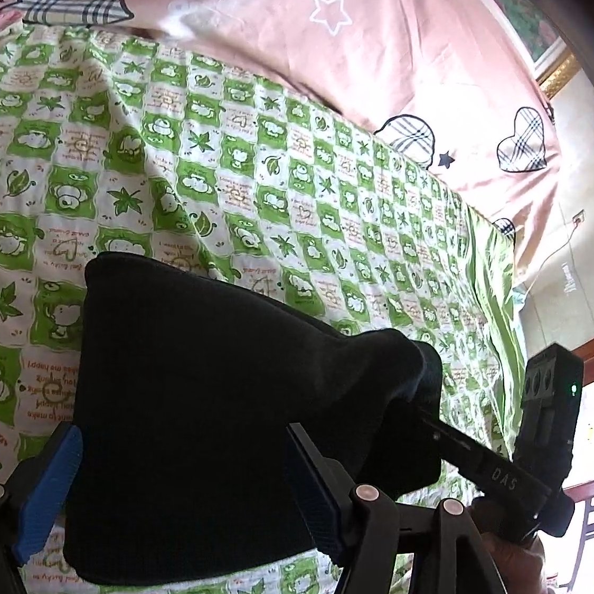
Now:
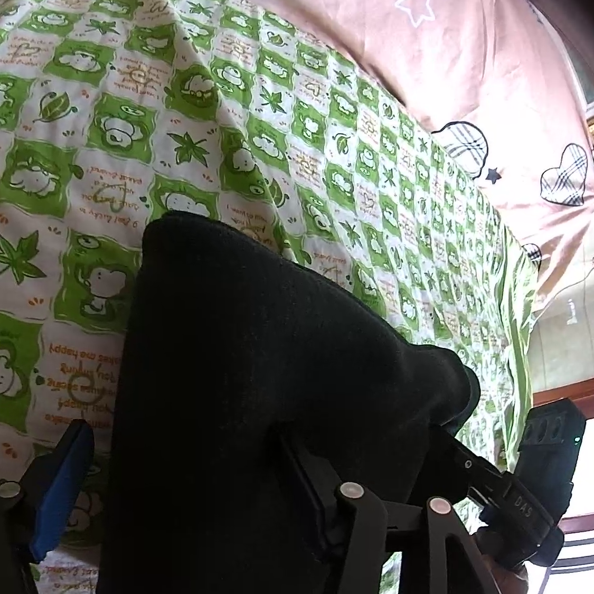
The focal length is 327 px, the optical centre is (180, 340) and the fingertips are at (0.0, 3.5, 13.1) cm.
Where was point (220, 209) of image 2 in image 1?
[154, 246]
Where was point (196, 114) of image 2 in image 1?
[130, 170]
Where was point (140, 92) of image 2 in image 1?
[83, 159]
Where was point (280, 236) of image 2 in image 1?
[204, 260]
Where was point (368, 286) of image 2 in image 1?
[301, 289]
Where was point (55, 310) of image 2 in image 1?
[31, 338]
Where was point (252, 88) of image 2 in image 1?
[180, 134]
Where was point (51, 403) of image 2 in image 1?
[31, 403]
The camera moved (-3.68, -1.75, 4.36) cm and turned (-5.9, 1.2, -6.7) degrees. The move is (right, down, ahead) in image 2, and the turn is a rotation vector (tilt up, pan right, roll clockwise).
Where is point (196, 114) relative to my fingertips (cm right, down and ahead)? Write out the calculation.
Match in image 1: (130, 170)
Lens distortion: too large to triangulate
Estimated depth ~ 17.0 cm
Right of the camera ~ 1.0 cm
Down from the camera ~ -14.3 cm
From the fingertips = (right, down, depth) - fingertips = (1.0, -14.3, 17.0) - (0.0, 3.5, 13.1) = (1.0, -17.8, 3.9) cm
Is that point where the fingertips would close? no
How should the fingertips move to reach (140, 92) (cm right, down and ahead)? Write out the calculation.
Match in image 1: (83, 159)
Lens distortion: too large to triangulate
Estimated depth ~ 15.8 cm
Right of the camera ~ -2.4 cm
Down from the camera ~ -15.3 cm
From the fingertips = (right, down, depth) - fingertips = (-2.4, -15.3, 15.8) - (0.0, 3.5, 13.1) = (-2.4, -18.8, 2.7) cm
Is that point where the fingertips would close? no
